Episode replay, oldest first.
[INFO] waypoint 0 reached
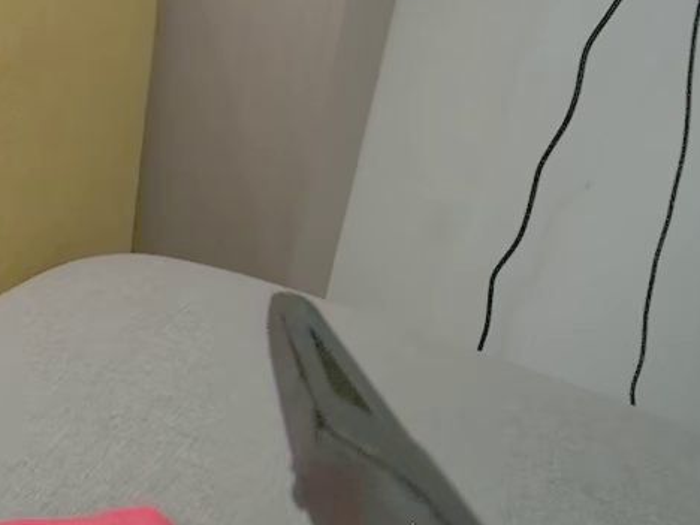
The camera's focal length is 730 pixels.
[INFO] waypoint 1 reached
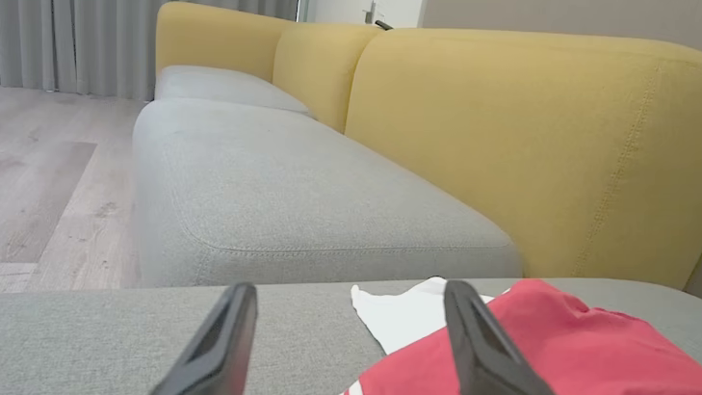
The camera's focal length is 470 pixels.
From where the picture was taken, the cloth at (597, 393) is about 283 millimeters away.
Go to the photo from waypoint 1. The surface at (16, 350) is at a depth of 263 millimeters.
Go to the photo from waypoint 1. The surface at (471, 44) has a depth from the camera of 1106 millimeters.
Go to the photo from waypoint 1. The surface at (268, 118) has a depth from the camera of 1309 millimeters.
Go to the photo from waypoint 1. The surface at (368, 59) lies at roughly 1593 millimeters from the camera.
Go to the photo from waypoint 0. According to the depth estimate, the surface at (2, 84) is 526 millimeters from the camera.
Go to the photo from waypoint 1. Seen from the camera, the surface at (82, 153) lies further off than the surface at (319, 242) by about 1341 millimeters.
